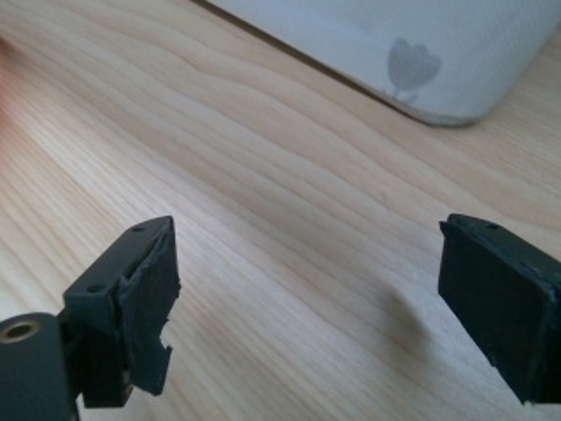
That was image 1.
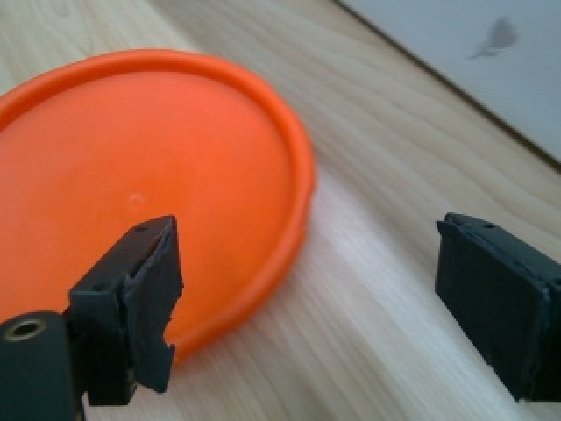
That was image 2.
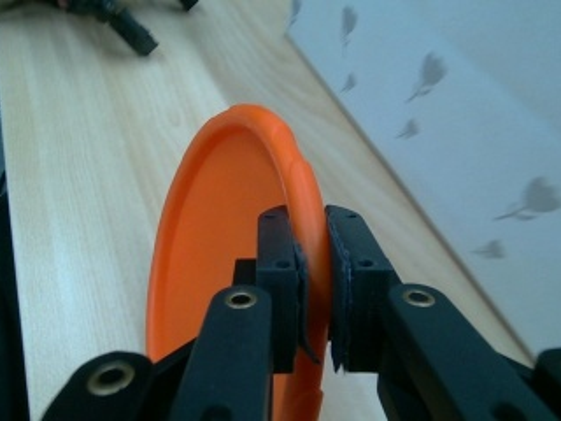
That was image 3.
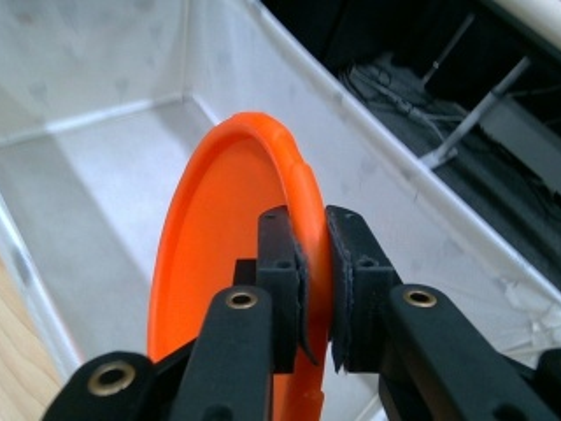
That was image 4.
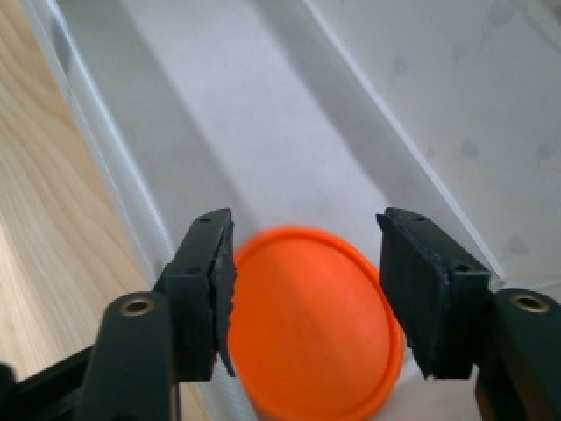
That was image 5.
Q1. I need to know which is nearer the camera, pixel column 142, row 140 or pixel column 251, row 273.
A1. pixel column 251, row 273

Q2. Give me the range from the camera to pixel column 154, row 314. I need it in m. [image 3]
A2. 0.205

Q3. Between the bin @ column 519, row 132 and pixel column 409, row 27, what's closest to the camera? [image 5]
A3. bin @ column 519, row 132

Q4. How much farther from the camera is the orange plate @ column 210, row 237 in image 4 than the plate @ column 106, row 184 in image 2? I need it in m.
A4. 0.050

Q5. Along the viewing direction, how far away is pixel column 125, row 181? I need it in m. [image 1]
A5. 0.137

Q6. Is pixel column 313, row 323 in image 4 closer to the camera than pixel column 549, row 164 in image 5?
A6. yes

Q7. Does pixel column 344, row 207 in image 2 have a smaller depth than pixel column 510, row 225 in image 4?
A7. yes

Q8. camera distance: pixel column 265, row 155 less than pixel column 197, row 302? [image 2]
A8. no

